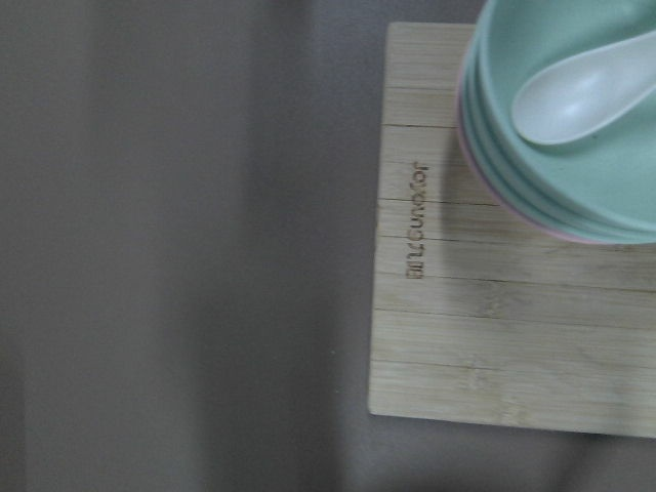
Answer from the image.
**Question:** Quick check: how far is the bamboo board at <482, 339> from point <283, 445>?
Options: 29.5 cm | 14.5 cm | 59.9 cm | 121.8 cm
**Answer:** 14.5 cm

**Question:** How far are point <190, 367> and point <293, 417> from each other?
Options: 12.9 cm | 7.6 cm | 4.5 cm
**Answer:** 7.6 cm

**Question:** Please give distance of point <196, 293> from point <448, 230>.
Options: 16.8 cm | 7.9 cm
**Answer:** 16.8 cm

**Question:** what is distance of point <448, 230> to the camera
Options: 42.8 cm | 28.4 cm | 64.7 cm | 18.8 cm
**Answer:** 28.4 cm

